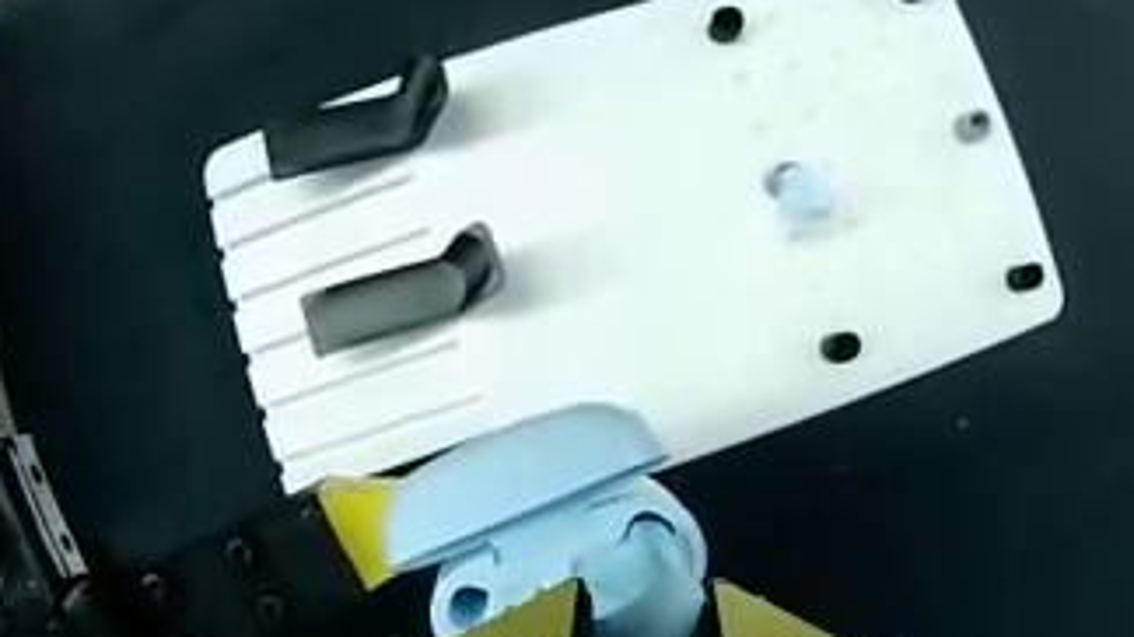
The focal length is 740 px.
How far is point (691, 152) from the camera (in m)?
0.25
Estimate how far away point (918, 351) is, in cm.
25.4
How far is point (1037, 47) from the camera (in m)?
0.27
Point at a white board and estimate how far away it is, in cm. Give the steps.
Location: (670, 117)
Edges: (555, 28), (698, 456)
Span in the image = sqrt((698 - 555)**2 + (456 - 28)**2) = 451 px
Actual span ~ 15.9 cm
Distance from the camera = focal length * actual span / span in the image = 740 * 15.9 / 451 = 26.1 cm
